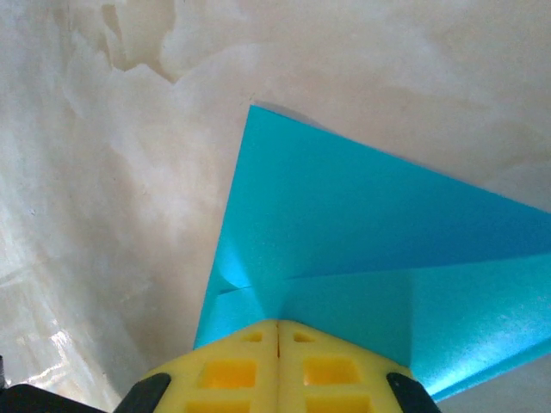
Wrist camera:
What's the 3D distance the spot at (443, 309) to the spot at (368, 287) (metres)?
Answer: 0.015 metres
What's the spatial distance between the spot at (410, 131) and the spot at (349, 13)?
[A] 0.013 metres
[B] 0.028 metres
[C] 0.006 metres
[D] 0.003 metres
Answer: B
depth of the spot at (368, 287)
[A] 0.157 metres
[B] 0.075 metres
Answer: B
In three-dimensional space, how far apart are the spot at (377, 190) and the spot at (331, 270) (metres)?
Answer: 0.022 metres
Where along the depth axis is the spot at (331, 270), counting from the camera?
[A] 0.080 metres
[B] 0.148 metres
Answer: A
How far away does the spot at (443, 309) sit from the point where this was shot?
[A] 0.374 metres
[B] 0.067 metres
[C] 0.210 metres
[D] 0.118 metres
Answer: B
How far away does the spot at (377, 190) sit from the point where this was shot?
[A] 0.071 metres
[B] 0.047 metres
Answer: A
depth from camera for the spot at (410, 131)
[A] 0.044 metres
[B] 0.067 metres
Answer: B
